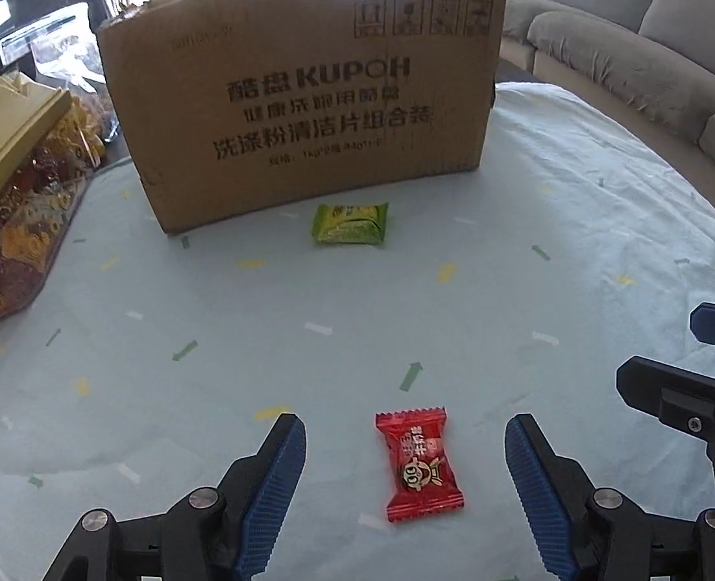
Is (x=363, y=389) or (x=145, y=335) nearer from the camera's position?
(x=363, y=389)

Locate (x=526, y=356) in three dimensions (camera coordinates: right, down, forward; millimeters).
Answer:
(79, 31, 173)

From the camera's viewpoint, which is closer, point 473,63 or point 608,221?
point 473,63

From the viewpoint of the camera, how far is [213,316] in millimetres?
203

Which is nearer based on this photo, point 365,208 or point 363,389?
point 363,389

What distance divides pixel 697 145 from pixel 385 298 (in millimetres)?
911

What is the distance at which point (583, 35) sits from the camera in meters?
0.81

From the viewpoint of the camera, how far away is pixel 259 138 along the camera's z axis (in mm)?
220

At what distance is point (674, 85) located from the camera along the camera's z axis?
0.59 m

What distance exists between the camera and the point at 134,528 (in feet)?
0.22

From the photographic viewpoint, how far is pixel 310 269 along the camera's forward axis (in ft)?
0.73

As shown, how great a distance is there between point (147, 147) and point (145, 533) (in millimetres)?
205

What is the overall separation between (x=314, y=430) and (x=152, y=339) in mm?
107

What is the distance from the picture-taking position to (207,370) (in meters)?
0.18

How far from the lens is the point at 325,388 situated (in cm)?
17.1

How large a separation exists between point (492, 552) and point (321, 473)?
0.07 m

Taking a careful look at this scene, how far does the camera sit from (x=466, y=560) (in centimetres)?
11.7

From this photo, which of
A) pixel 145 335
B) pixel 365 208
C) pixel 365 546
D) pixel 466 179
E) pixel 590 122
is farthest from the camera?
pixel 590 122

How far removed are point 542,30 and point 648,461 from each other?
1286 millimetres

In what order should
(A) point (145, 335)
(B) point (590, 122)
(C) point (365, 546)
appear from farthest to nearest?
1. (B) point (590, 122)
2. (A) point (145, 335)
3. (C) point (365, 546)

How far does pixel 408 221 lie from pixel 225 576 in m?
0.21

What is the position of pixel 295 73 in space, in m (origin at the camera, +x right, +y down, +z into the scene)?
(-0.037, -0.118, 0.194)

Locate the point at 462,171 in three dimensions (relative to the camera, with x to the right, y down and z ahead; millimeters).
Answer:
(75, -89, 277)
